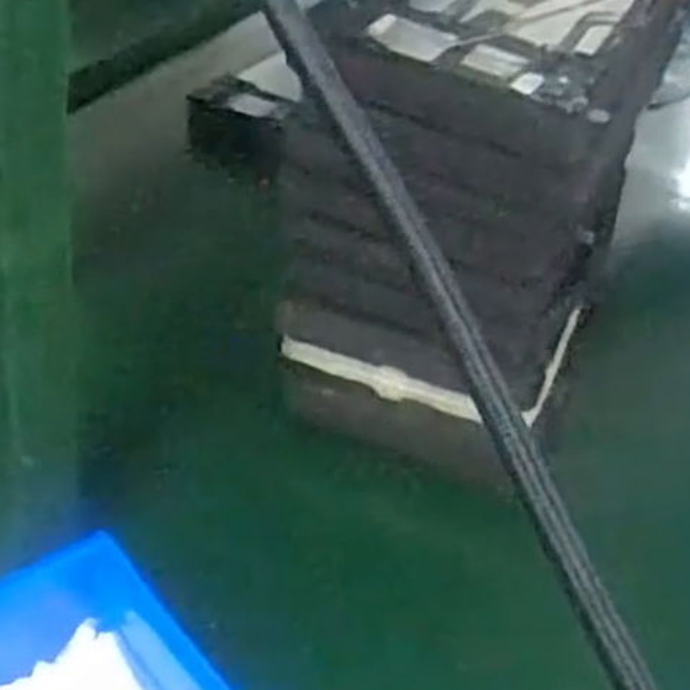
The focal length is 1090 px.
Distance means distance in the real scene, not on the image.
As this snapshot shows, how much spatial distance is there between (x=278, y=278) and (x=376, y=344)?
6.8 cm

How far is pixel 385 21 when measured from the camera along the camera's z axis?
1.768ft

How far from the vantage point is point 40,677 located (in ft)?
1.600

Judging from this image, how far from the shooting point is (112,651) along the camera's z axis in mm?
496

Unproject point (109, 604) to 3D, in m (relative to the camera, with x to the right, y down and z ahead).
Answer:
(-0.105, 0.115, 0.495)

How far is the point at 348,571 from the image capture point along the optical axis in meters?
0.658

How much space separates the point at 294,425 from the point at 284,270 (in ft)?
0.309

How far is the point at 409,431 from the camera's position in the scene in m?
0.637

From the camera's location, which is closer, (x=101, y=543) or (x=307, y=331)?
(x=101, y=543)

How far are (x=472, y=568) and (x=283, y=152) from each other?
0.863 ft

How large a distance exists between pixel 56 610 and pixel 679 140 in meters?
0.840

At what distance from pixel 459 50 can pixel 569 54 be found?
0.191 feet

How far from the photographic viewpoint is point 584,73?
1.742ft

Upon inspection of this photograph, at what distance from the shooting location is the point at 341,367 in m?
0.639

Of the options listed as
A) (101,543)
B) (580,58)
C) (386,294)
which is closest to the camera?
(101,543)

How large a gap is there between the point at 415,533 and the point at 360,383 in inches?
3.70

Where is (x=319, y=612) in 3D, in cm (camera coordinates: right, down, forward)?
(-1.5, 15.8, 66.0)

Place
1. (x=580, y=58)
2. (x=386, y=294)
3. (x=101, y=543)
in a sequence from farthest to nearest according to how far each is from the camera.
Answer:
(x=386, y=294) > (x=580, y=58) > (x=101, y=543)

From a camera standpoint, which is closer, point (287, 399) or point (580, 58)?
point (580, 58)

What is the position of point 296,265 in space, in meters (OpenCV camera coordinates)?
(-0.028, -0.046, 0.627)

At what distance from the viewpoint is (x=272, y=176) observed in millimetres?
608

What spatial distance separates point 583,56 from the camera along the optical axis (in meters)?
0.544
